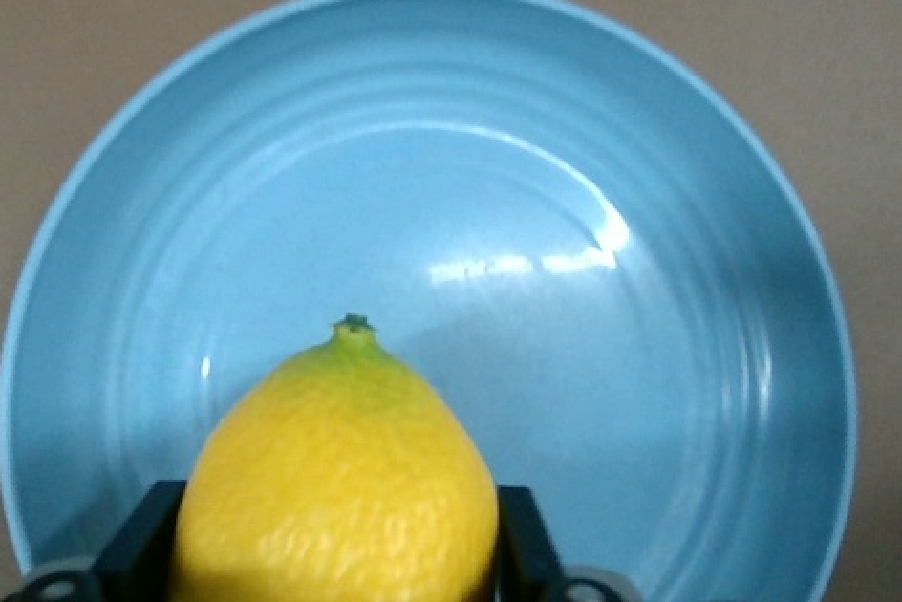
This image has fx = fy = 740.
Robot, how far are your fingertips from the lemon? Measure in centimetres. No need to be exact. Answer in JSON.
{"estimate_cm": 5}
